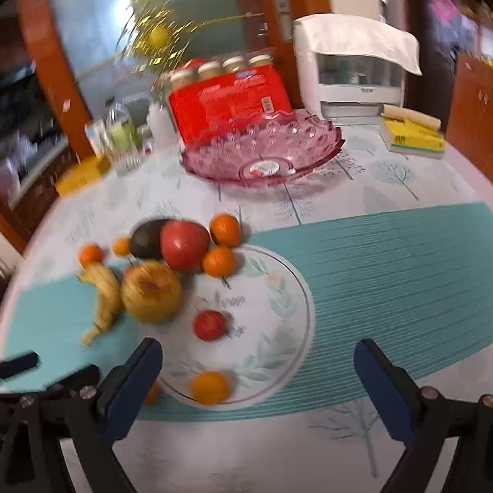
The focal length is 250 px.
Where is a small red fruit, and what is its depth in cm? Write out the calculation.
Location: (210, 325)
Edges: (211, 309), (211, 341)
Size in the image = 341 − 309 = 32 px
Physical size ≈ 3.2 cm
Depth = focal length × physical size / size in the image = 250 × 3.2 / 32 = 25.0 cm
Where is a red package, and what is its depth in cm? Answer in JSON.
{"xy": [226, 99], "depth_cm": 46.4}
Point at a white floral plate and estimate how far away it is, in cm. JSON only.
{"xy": [281, 315], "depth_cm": 25.7}
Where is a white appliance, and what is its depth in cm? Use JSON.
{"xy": [354, 69], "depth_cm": 39.1}
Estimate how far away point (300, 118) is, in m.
0.42
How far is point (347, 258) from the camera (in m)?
0.28
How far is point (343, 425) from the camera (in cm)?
18.0
